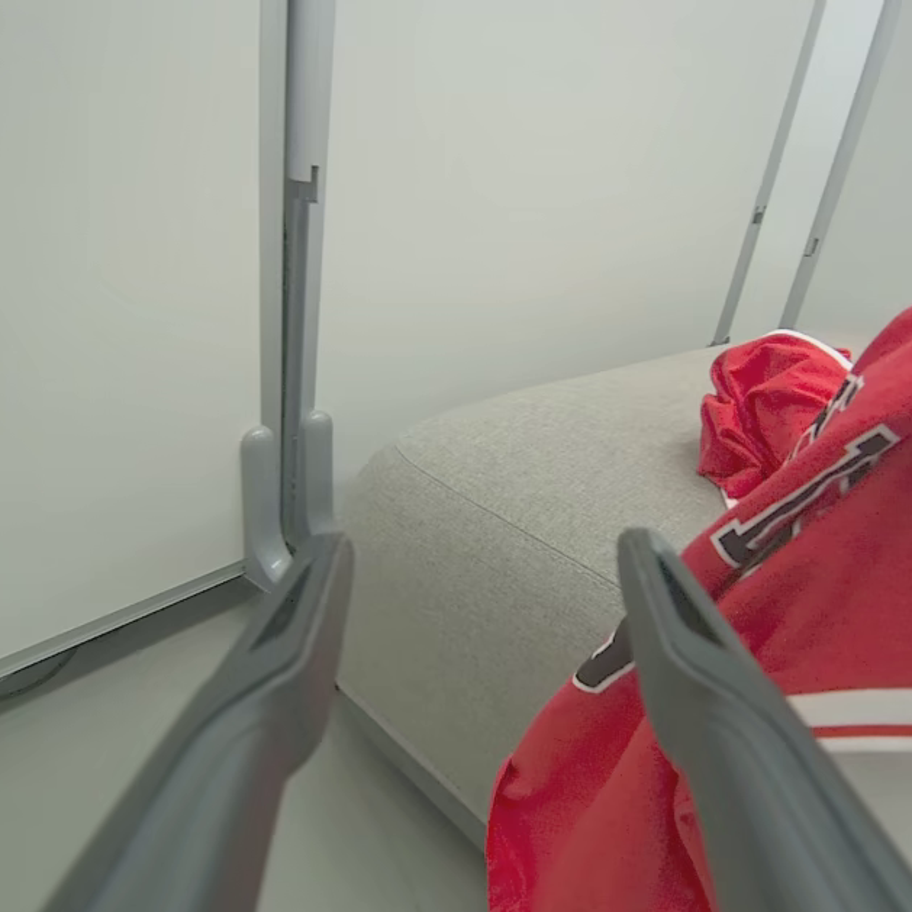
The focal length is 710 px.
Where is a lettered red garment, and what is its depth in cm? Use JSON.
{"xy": [780, 371], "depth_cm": 45.8}
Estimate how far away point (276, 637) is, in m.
0.084
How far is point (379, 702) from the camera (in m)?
0.567
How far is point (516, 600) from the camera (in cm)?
44.5
